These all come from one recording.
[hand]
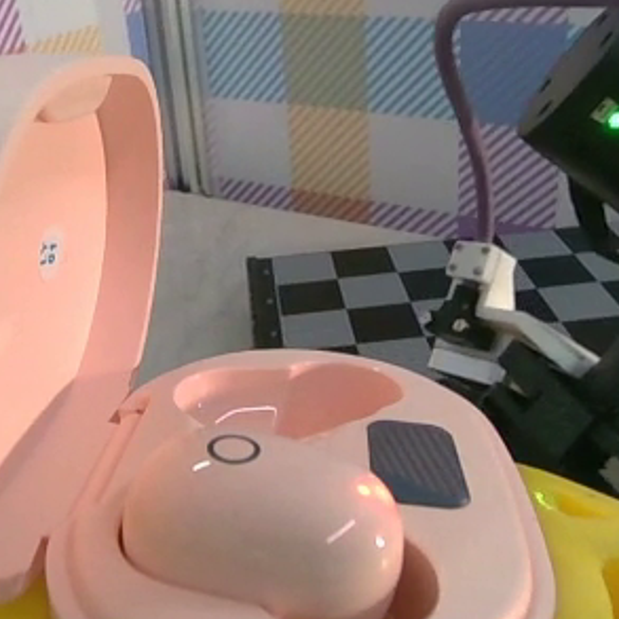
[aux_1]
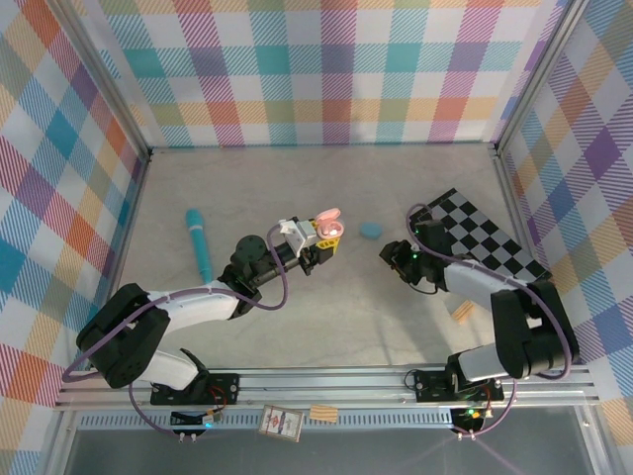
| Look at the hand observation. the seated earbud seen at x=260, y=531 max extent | 2.1 cm. |
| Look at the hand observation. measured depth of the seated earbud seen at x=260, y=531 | 5.8 cm. |
